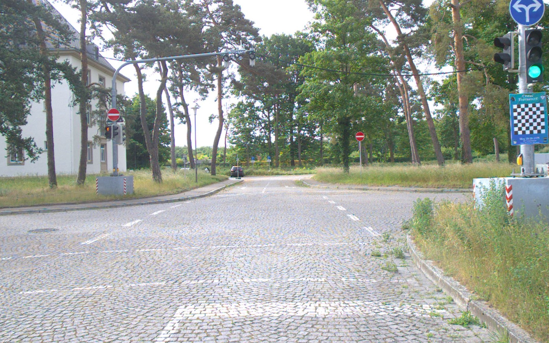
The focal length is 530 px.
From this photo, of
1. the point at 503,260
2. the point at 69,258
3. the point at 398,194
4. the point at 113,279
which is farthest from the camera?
the point at 398,194

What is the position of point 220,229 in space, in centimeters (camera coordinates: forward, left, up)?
(1256, 128, -131)

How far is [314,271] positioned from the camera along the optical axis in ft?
24.6

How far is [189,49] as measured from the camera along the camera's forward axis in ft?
102

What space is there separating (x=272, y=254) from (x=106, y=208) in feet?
48.8

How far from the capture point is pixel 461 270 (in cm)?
647

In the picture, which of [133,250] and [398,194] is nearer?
[133,250]

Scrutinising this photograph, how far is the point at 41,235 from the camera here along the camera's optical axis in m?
13.2

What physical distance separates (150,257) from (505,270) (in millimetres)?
5753

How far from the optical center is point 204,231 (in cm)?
1244

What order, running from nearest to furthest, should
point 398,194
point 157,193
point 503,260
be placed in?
point 503,260 < point 398,194 < point 157,193

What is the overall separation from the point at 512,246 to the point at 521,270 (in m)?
0.64

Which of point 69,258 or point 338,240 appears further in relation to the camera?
point 338,240

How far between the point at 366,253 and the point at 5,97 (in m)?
18.4

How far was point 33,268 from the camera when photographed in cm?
895

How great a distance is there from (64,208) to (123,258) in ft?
45.7

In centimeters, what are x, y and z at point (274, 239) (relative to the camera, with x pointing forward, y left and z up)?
(1064, 0, -130)

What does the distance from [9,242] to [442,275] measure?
10.1 m

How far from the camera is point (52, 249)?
10.8m

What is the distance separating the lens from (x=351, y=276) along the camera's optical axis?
23.3ft

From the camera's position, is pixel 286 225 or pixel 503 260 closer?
pixel 503 260

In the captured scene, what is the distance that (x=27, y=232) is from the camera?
1361 cm

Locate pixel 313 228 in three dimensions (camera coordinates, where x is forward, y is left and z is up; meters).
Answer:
(12.29, -0.92, -1.26)
